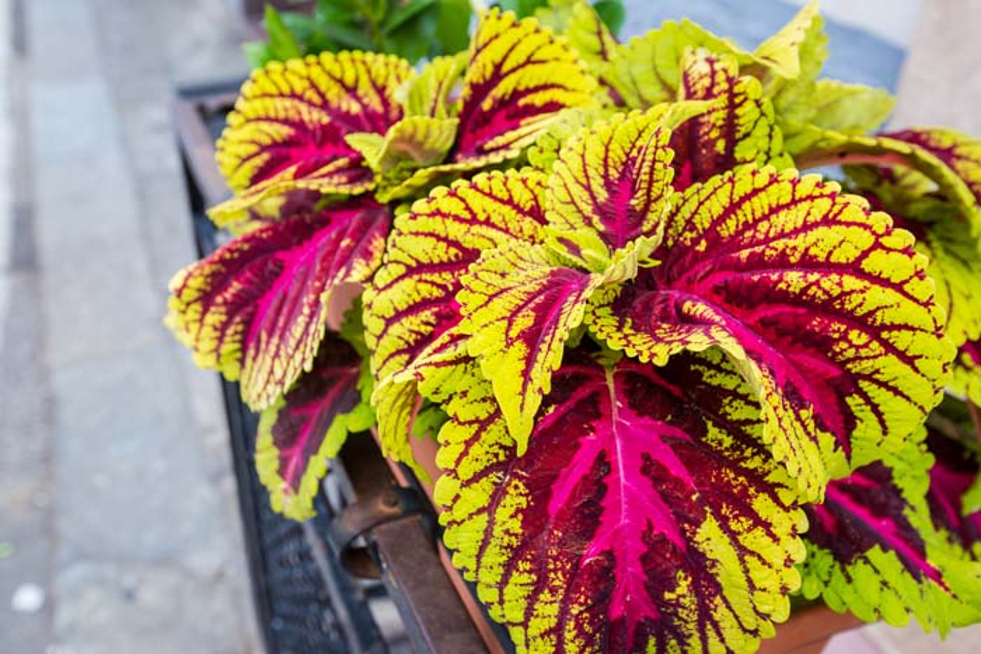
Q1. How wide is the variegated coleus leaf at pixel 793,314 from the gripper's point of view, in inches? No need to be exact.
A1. Somewhere near 3 inches.

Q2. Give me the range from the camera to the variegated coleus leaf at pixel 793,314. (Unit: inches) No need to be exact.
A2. Roughly 20 inches from the viewpoint.

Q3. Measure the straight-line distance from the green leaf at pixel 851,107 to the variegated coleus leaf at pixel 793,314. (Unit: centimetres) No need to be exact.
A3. Looks like 17 centimetres.

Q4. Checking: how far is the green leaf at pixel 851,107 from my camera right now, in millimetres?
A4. About 630 millimetres.

